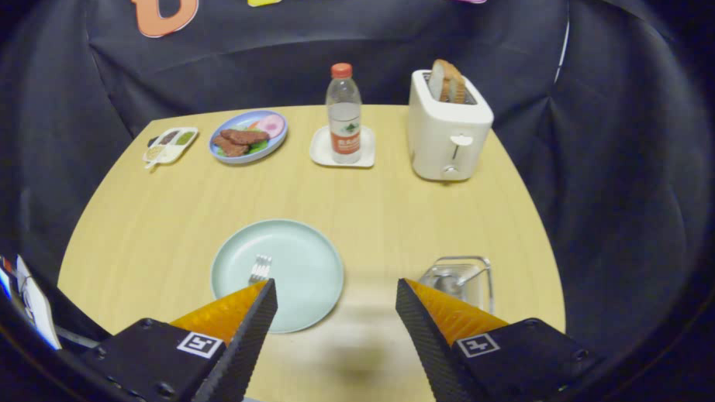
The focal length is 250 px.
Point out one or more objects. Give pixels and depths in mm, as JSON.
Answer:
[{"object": "desk", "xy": [164, 227], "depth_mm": 383}]

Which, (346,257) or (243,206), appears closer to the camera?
(346,257)

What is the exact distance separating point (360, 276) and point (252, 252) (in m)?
0.17

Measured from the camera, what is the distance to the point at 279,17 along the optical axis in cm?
48.8

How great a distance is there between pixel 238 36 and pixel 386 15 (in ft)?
1.46

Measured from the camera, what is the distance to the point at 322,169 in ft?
1.62

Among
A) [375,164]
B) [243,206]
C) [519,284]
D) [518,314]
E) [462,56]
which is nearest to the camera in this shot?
[518,314]

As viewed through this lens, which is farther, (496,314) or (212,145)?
(212,145)

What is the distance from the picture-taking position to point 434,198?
447mm

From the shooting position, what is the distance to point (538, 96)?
2.047ft

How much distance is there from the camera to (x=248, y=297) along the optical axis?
0.12m

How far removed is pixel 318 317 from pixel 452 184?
362mm

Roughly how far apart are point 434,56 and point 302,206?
63.0cm

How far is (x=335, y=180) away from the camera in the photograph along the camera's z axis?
0.48 metres

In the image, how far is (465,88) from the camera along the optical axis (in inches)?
15.95

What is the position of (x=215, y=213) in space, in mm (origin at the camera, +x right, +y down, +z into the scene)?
(-264, 33, 414)

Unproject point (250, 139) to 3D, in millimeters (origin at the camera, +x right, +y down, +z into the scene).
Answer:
(-241, -157, 512)

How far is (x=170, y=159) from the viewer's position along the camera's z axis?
492 millimetres
